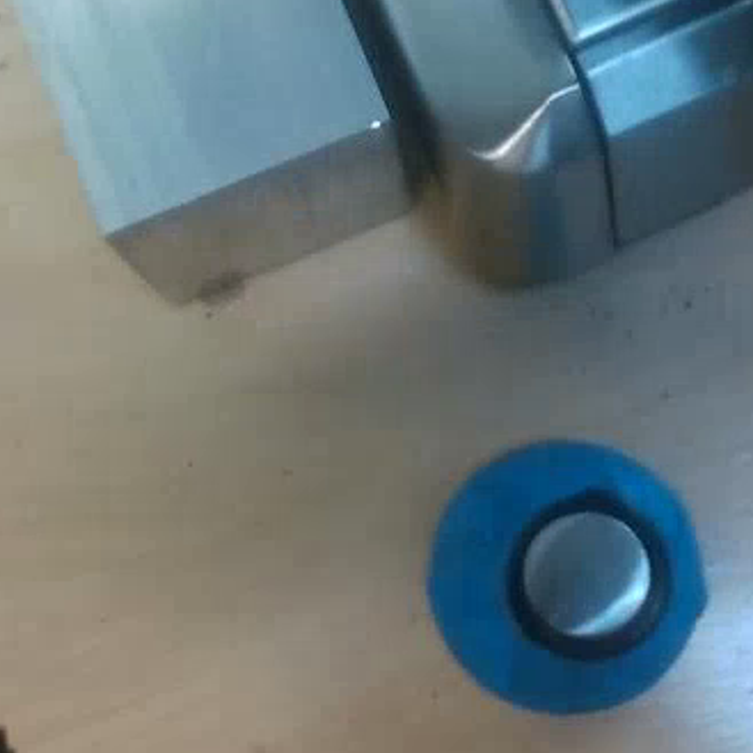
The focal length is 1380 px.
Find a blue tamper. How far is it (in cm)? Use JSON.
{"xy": [568, 577], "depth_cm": 19.4}
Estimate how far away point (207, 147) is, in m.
0.222
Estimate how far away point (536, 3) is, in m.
0.218
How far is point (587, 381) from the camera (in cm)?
26.8
